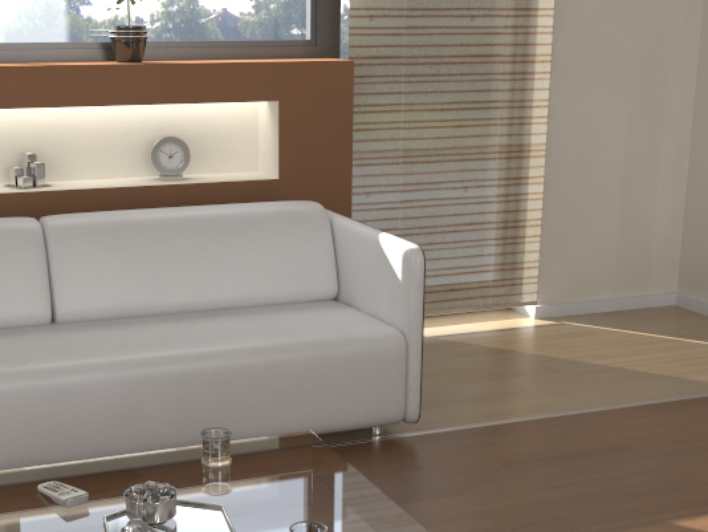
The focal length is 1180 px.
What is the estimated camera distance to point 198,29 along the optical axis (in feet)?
16.2

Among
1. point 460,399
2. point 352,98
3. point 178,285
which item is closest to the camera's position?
point 178,285

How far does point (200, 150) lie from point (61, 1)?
812mm

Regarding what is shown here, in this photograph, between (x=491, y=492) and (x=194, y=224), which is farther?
(x=194, y=224)

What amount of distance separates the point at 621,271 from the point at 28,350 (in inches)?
125

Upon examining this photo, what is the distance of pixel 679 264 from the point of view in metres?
5.89

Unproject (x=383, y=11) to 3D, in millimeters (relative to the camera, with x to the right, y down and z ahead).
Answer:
(120, -1054, 4978)

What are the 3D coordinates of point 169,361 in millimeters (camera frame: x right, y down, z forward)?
(-563, 290, 3544)

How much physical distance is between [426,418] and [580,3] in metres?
2.21

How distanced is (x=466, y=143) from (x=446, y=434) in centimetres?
167

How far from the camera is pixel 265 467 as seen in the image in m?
2.88

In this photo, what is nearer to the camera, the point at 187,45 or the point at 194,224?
the point at 194,224

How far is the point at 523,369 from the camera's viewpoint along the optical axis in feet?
15.7

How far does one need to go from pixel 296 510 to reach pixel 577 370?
7.80 feet

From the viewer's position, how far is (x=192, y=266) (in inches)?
162

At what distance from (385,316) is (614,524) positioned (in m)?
1.08

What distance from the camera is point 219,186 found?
475cm

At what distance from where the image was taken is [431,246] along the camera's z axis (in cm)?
529

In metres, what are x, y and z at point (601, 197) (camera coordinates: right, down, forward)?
(1.15, -0.32, 5.63)

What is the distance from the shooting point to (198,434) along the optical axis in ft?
11.9

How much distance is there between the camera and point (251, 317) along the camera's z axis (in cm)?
404

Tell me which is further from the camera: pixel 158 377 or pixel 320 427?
pixel 320 427

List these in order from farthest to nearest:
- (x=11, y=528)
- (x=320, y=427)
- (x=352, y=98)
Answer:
(x=352, y=98) > (x=320, y=427) > (x=11, y=528)
